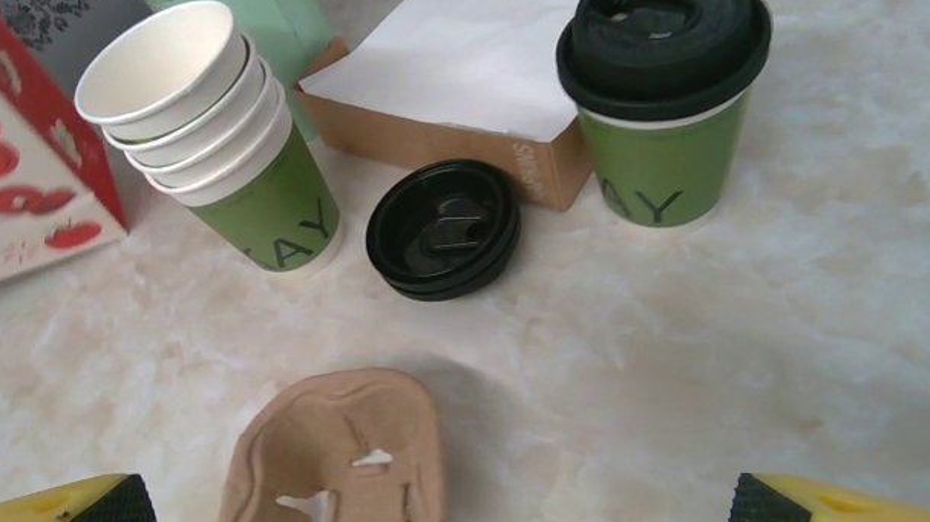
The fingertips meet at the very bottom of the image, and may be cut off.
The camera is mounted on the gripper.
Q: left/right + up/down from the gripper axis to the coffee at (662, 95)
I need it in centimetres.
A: To line the gripper up with the coffee at (662, 95) in its own frame, it should move 8.9 cm right and 3.4 cm up.
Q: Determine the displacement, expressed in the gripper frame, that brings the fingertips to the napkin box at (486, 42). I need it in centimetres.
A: Reaching the napkin box at (486, 42) means the fingers travel 3.2 cm right, 3.9 cm up and 36.4 cm forward.
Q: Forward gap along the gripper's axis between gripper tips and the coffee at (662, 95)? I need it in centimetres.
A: In the gripper's forward direction, the gap from the tips to the coffee at (662, 95) measures 17.8 cm.
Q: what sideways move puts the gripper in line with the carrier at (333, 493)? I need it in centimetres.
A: To line the gripper up with the carrier at (333, 493), it needs to move 5.4 cm left.
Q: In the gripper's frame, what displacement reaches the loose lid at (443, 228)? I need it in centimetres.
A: Measured from the fingertips in the end effector's frame, the loose lid at (443, 228) lies 0.3 cm right, 5.8 cm down and 26.9 cm forward.
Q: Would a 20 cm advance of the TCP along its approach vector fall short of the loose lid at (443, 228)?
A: Yes
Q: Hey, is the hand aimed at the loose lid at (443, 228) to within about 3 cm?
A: No
